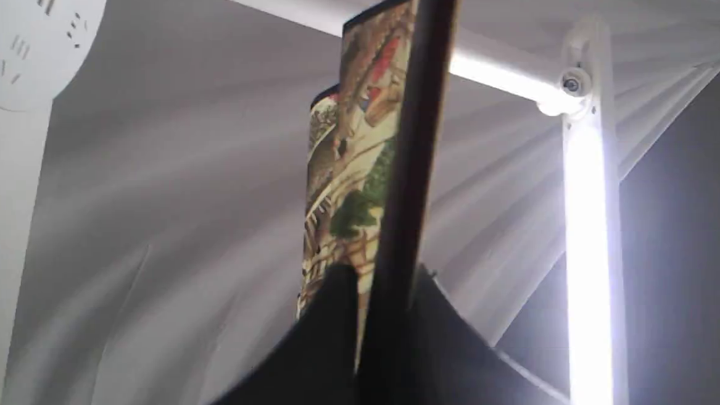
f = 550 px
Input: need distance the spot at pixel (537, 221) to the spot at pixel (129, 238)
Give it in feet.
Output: around 3 feet
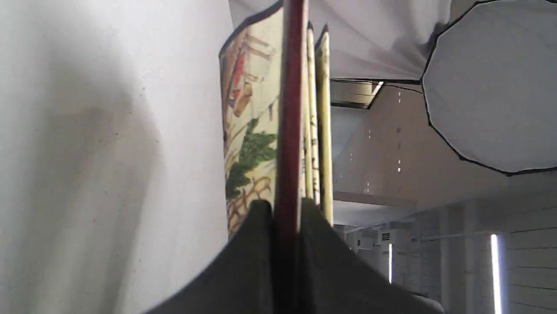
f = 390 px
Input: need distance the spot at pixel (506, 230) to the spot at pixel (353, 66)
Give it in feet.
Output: around 10 feet
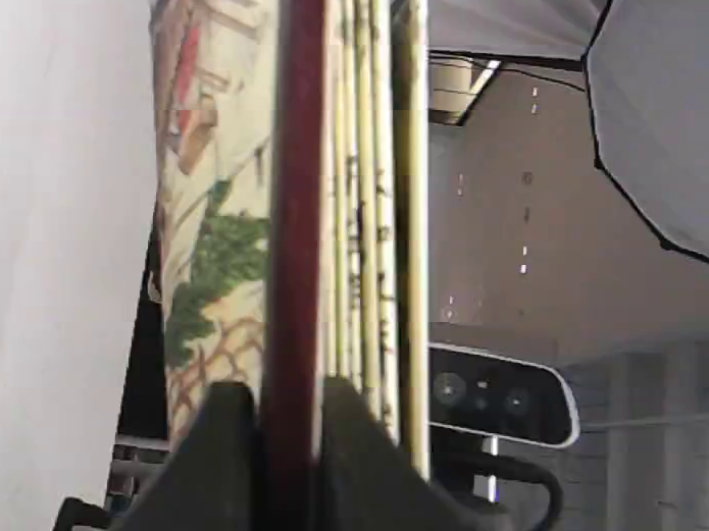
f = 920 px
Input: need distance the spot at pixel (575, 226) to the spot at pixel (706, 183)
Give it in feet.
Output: around 11 feet
